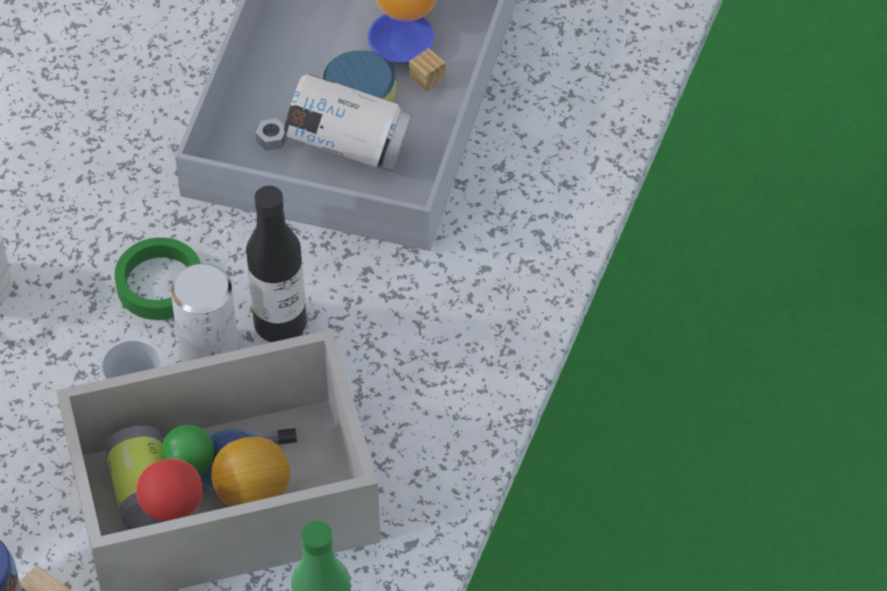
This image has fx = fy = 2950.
Measured across, the can at pixel (204,312) comes to 0.06 meters.
A grasp on the bowl at pixel (400,38) requires a jaw opening of about 0.08 meters.
In reality, the jar at pixel (347,122) is 0.08 meters wide.
The camera's distance to the can at pixel (204,312) comes out to 3.17 meters.
Between the jar at pixel (347,122) and the can at pixel (204,312), the one that would be longer end to end is the jar.
Between the jar at pixel (347,122) and the block at pixel (427,69), the distance is 0.16 meters.
A grasp on the block at pixel (427,69) requires a jaw opening of about 0.04 meters.
The distance of the can at pixel (204,312) from the bowl at pixel (400,38) is about 0.53 meters.
